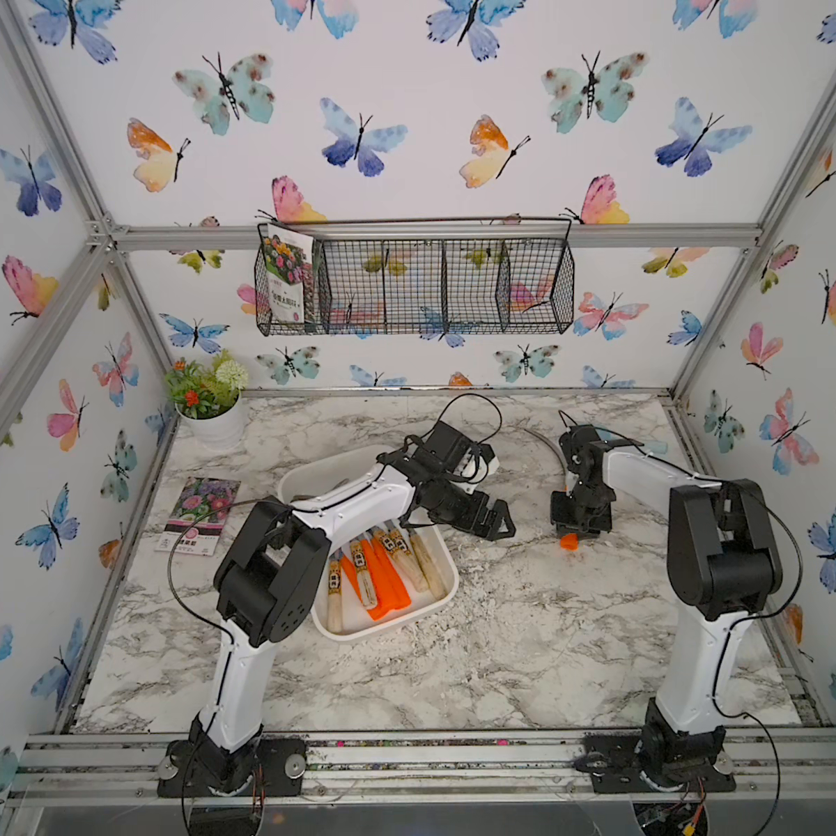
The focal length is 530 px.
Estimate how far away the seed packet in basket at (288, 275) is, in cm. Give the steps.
Actual size ≈ 15.9 cm
Endpoints: (288, 228), (288, 322)
Size in pixels = 322 - 228 = 94 px
Depth = focal length · actual size / size in pixels = 530 · 15.9 / 94 = 89.6 cm
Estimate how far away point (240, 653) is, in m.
0.564
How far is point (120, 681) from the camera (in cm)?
83.5
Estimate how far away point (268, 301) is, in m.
0.972
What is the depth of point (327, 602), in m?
0.897
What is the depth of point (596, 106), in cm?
81.6
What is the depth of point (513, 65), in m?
0.773
